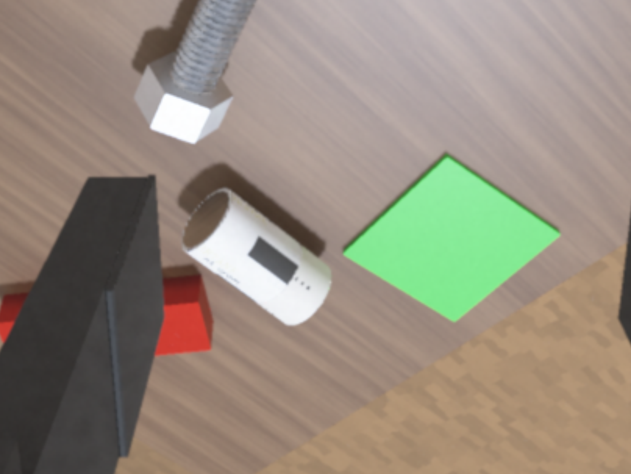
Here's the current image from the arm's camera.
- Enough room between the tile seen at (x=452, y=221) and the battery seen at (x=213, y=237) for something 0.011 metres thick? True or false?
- false
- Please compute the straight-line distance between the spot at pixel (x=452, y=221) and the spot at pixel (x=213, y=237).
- 0.088 metres
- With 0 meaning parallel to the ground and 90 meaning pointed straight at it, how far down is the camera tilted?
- 49 deg
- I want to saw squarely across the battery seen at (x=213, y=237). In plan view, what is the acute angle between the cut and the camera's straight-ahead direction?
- 46 deg
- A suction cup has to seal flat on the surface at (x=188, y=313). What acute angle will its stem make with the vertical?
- 0 deg
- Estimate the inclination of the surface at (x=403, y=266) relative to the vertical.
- 90 deg
